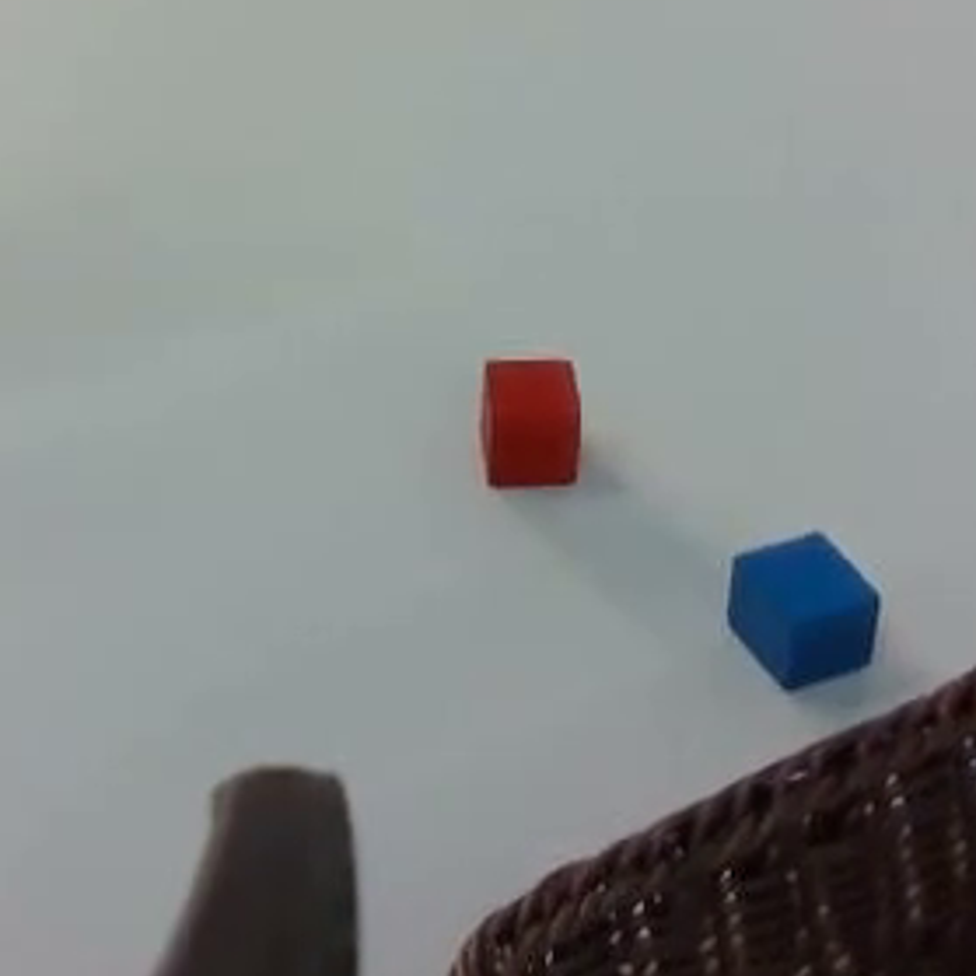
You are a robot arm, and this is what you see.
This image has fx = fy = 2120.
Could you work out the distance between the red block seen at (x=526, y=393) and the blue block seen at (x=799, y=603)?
Approximately 11.3 centimeters.
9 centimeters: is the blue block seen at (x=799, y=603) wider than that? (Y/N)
N.
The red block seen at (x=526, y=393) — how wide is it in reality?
Approximately 2.9 centimeters.
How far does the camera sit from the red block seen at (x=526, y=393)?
Approximately 66.9 centimeters.
